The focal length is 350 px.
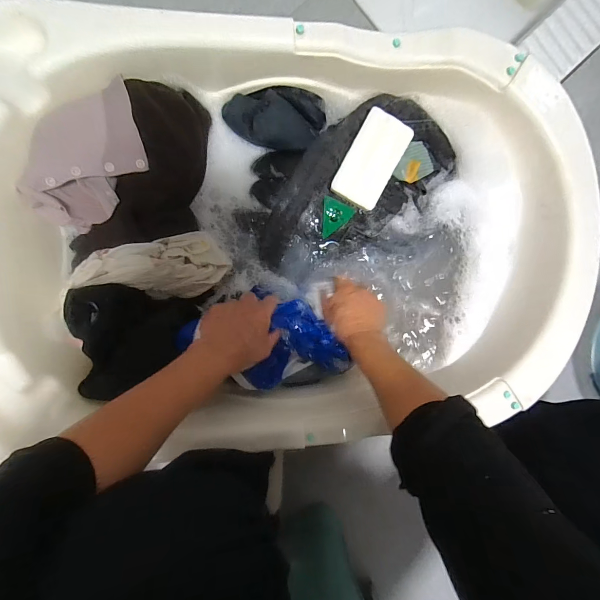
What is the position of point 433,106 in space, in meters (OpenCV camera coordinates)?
(0.191, -0.277, 0.496)

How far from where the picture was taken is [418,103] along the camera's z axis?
0.499 metres

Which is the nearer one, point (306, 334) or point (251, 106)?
point (251, 106)

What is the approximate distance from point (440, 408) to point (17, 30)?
1.913 ft

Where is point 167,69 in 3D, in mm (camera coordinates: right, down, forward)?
(-167, -291, 436)

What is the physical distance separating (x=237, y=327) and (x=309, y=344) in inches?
4.92

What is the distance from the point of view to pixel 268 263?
0.517 m

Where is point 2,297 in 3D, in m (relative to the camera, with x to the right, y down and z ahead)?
(-0.339, -0.003, 0.394)

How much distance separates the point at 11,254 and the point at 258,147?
33.2 cm

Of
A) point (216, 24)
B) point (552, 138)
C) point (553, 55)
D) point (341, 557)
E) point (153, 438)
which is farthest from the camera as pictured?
point (553, 55)

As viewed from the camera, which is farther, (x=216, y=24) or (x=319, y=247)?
(x=319, y=247)

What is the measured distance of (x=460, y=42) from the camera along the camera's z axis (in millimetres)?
428

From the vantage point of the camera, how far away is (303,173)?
485 mm

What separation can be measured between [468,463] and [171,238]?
0.419 m

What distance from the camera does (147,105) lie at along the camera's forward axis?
0.396 m

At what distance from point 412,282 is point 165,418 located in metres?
0.401

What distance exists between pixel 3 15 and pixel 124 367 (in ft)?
1.320

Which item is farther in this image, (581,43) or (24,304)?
(581,43)

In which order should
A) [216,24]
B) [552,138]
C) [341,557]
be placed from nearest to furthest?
1. [216,24]
2. [552,138]
3. [341,557]

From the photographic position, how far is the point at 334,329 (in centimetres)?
50.9

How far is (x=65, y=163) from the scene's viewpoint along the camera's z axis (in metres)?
0.393

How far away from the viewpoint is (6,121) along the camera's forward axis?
375mm

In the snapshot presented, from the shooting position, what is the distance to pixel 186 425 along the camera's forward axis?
0.399m
